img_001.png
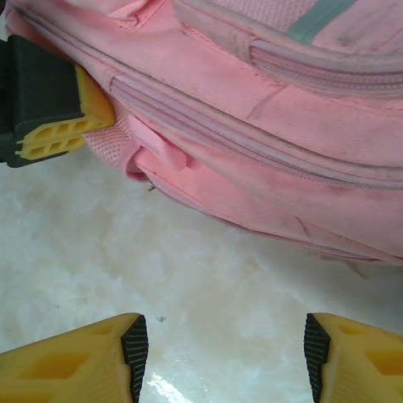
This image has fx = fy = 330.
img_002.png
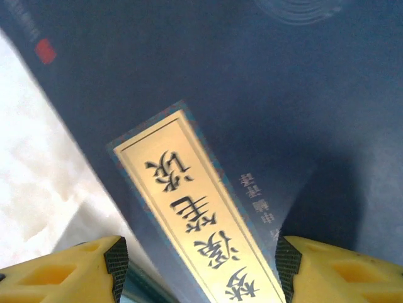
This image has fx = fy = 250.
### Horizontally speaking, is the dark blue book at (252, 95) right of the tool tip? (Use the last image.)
Yes

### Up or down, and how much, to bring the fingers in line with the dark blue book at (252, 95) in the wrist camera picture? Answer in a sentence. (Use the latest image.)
To bring the jaws onto the dark blue book at (252, 95) vertically in the wrist view, the gripper should travel 5.4 centimetres up.

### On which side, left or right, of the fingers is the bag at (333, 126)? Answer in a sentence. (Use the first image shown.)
With respect to the fingers, the bag at (333, 126) is located on the right.

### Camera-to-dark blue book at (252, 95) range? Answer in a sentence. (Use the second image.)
The depth of the dark blue book at (252, 95) is 8.2 centimetres.

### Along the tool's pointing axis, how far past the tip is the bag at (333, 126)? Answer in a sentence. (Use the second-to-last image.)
Along the tool axis, the bag at (333, 126) sits beyond the tool tip by 5.0 centimetres.

